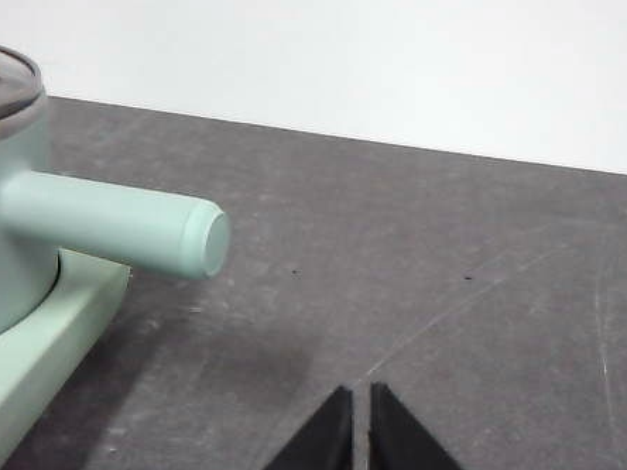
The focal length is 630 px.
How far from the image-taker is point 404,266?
475 mm

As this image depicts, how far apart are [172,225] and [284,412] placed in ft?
0.433

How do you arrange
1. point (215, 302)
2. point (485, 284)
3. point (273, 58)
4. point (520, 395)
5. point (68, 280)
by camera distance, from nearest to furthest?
point (68, 280) → point (520, 395) → point (215, 302) → point (485, 284) → point (273, 58)

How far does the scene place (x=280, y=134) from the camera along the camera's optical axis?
72.5 centimetres

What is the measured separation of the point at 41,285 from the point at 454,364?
0.223 meters

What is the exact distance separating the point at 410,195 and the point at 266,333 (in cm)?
26.9

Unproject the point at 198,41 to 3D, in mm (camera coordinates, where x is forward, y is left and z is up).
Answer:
(714, 124, 211)

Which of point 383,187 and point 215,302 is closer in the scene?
point 215,302

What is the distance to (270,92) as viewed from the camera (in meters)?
0.728

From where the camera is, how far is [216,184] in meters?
0.579

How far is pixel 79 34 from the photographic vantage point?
2.390 ft

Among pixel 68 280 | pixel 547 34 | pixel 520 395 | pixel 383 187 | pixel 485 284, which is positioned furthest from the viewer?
pixel 547 34

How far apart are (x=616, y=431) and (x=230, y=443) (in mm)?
202

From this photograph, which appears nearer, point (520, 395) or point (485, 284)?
point (520, 395)

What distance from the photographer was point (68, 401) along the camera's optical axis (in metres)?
0.318

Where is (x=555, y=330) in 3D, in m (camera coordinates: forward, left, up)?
(0.409, -0.160, -0.063)

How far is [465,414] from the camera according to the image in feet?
1.087

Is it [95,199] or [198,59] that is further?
[198,59]

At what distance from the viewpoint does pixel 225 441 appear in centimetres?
30.2

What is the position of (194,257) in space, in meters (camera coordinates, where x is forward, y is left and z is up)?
(0.237, 0.044, -0.008)

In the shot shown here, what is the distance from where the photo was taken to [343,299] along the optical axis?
424 mm

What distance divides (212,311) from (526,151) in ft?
1.522

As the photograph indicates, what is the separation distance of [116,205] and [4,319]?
76 millimetres
